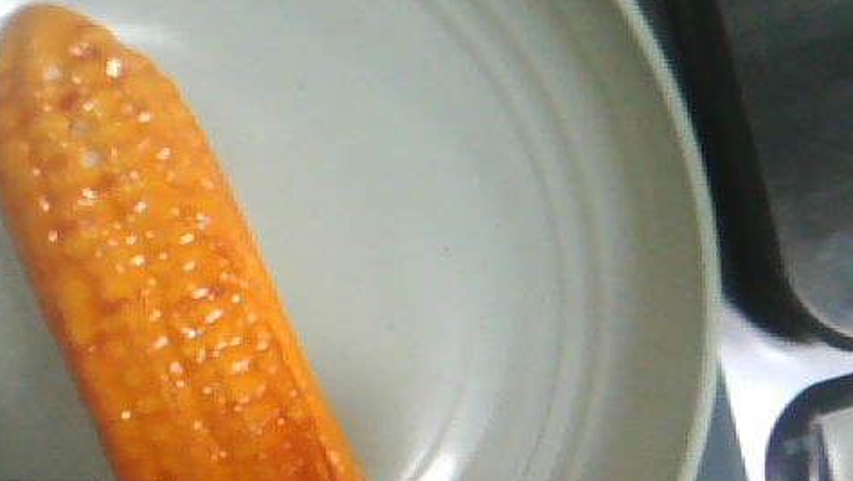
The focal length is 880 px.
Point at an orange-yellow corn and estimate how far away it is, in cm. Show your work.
Location: (202, 391)
Edges: (103, 442), (303, 352)
Span in the image = √((303 − 103)² + (442 − 352)²) = 219 px
Physical span ≈ 3.3 cm
Distance = focal length × physical span ÷ span in the image = 880 × 3.3 ÷ 219 = 13.3 cm
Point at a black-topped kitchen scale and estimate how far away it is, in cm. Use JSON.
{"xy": [823, 247], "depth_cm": 16.2}
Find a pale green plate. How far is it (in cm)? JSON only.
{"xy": [517, 227], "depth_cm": 18.2}
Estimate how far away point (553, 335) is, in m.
0.180
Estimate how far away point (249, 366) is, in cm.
13.4
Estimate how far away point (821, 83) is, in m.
0.164
